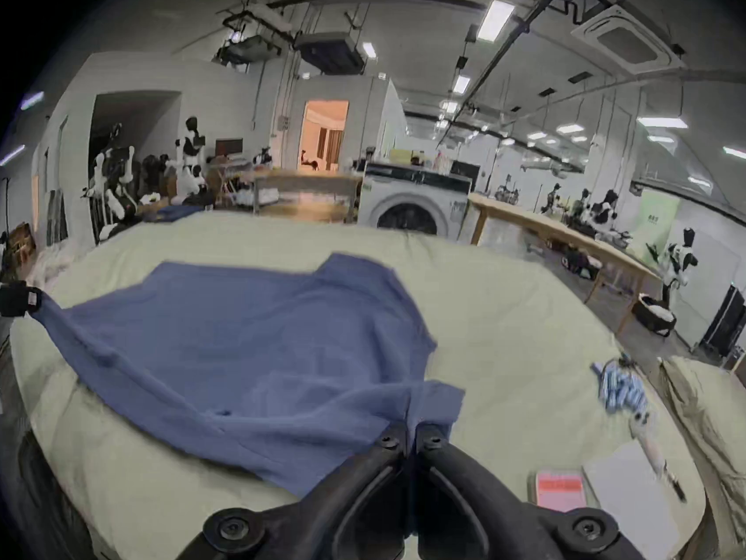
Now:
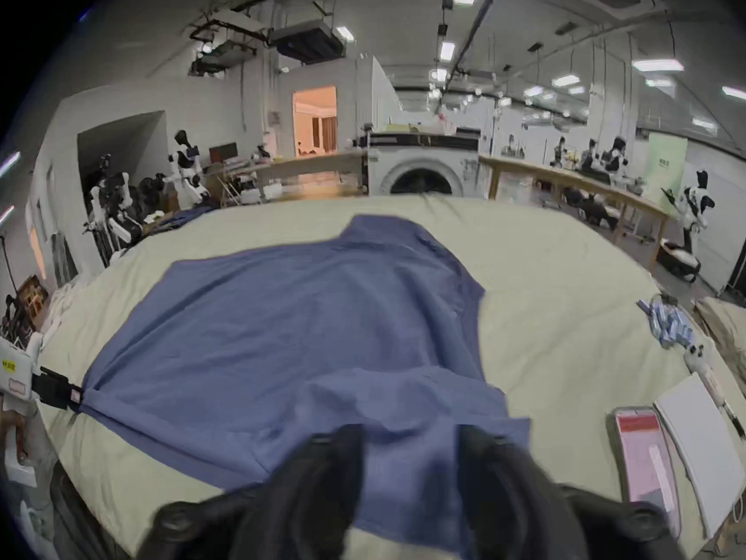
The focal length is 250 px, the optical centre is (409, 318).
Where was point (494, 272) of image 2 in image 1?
[452, 324]
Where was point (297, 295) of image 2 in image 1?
[267, 323]
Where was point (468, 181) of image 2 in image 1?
[454, 222]
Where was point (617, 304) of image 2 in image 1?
[569, 366]
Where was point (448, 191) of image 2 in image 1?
[433, 229]
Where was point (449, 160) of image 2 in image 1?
[438, 200]
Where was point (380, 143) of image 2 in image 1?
[376, 172]
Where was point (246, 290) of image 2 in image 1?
[222, 307]
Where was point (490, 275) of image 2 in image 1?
[445, 329]
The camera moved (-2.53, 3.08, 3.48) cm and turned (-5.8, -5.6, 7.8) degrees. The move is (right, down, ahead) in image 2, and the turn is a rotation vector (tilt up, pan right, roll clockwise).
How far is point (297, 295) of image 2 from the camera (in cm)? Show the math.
Match in image 1: (267, 323)
Lens distortion: too large to triangulate
Estimated depth ≈ 33.9 cm
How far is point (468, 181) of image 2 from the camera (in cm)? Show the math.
Match in image 1: (454, 222)
Lens distortion: too large to triangulate
Estimated depth ≈ 120.6 cm
